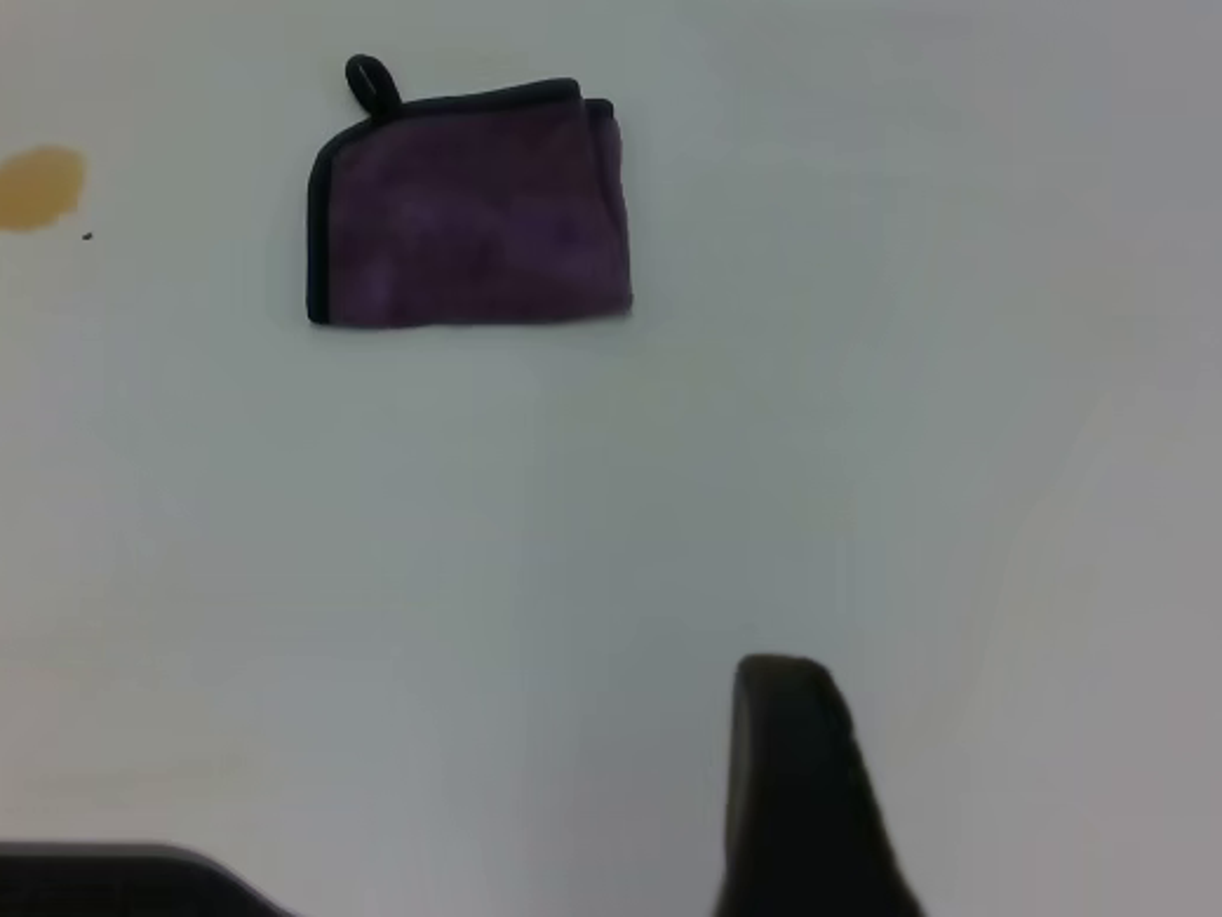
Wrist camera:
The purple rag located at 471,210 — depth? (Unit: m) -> Roughly 0.575 m.
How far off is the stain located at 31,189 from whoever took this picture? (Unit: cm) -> 59.7 cm or so.
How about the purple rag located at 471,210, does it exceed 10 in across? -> No.
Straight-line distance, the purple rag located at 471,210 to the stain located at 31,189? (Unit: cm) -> I'd say 18.4 cm.
